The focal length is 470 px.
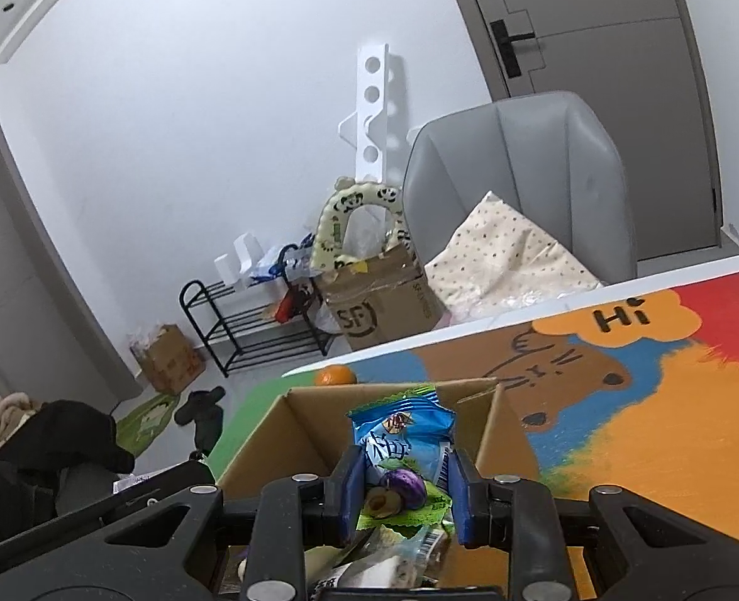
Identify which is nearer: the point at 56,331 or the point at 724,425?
the point at 724,425

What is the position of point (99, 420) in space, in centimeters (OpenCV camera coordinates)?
(-92.9, 38.1, 137.9)

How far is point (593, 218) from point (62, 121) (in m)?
2.576

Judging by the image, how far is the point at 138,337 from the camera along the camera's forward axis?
2.500 m

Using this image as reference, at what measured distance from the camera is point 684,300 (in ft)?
1.272

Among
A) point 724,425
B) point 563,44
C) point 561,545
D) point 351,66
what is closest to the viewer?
point 561,545

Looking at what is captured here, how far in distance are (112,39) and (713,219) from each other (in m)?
2.884

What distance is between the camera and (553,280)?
890 millimetres

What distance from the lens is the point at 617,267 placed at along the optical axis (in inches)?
32.88

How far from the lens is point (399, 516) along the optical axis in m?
0.124

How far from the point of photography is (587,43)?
4.770 feet

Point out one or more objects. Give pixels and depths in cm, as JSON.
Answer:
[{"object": "cardboard box", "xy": [308, 428], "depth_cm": 32.4}, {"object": "blue plum snack packet", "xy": [407, 440], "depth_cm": 13.6}]

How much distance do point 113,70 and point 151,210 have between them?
77.2cm

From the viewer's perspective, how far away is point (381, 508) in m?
0.123

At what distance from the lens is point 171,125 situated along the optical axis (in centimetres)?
197.2

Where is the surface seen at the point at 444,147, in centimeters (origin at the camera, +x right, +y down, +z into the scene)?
(15.7, -33.5, 98.3)

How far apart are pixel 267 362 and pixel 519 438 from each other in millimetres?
2180

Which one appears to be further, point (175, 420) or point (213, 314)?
point (213, 314)
